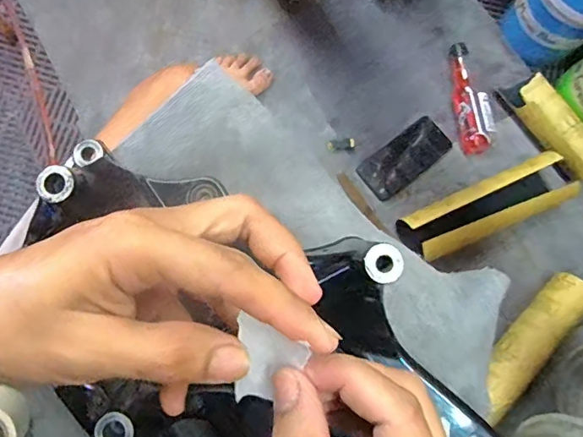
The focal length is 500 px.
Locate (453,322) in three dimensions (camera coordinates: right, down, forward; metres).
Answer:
(0.121, 0.078, 0.399)

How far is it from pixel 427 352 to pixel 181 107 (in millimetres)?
266

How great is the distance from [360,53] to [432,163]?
239 millimetres

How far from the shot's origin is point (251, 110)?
441mm

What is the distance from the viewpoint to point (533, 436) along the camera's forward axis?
697mm

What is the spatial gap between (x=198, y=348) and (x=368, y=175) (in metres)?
0.73

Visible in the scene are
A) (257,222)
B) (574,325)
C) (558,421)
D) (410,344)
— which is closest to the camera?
(257,222)

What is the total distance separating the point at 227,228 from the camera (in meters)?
0.22

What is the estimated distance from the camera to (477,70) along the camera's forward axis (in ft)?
3.03

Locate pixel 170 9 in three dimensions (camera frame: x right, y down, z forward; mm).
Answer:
(-231, -397, 919)

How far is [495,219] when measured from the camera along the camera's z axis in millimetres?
821

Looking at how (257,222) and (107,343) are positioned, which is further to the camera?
(257,222)

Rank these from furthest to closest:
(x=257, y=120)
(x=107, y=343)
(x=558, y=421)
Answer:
(x=558, y=421) > (x=257, y=120) > (x=107, y=343)

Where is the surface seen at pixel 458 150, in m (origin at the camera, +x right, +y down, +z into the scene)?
(0.290, -0.122, 0.905)

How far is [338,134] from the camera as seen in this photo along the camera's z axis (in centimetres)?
89.7

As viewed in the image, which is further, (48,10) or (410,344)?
(48,10)

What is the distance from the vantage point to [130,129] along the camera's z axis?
39.4cm

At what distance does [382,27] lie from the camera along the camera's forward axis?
93.6cm

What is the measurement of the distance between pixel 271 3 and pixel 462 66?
0.37 metres

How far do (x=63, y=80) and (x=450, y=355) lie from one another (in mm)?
814

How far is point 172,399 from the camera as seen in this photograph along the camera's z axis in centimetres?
21.8

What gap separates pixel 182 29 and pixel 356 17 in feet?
1.07

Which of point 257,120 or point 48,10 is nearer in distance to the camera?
point 257,120
